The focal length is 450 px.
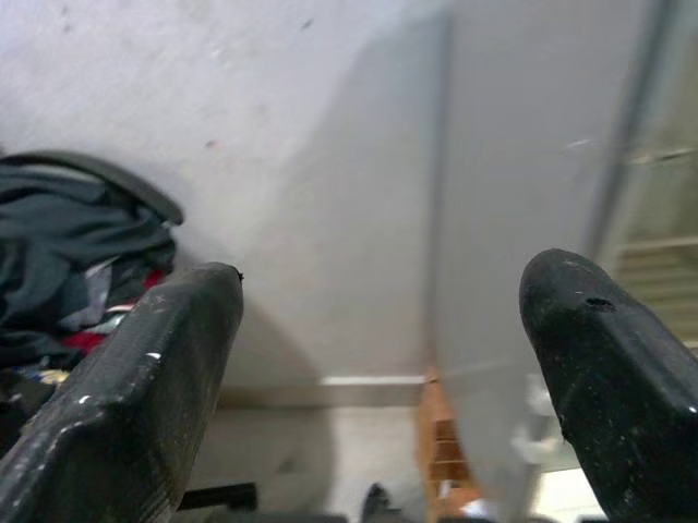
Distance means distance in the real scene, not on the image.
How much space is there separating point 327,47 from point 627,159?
0.498 m

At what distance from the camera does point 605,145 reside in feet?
1.035

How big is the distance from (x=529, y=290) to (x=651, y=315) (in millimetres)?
28

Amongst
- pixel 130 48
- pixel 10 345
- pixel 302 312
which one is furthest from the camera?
pixel 302 312

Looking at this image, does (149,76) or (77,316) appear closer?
(77,316)

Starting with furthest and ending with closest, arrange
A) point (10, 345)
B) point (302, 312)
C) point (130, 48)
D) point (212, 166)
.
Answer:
point (302, 312) > point (212, 166) > point (130, 48) > point (10, 345)

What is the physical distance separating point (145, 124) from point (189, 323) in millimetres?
784

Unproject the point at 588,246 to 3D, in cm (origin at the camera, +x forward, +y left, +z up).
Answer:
(35.4, -19.1, 1.3)

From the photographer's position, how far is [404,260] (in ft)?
2.864

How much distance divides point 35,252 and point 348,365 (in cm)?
64.2

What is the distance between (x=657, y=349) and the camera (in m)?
0.063

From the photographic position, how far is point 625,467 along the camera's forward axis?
6.5cm

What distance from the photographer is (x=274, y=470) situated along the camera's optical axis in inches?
36.79

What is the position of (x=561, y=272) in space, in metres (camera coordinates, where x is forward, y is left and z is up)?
(0.088, -0.042, -0.002)

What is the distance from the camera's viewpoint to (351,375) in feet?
3.317

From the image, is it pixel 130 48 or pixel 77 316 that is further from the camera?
pixel 130 48

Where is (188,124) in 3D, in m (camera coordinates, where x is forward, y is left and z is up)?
(0.743, 0.275, 0.233)

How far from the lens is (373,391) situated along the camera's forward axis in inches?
40.24

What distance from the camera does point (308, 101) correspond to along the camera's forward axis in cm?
71.9

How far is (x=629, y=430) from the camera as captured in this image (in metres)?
0.063

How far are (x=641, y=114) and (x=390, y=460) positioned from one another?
0.837m

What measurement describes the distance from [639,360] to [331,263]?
2.692 ft
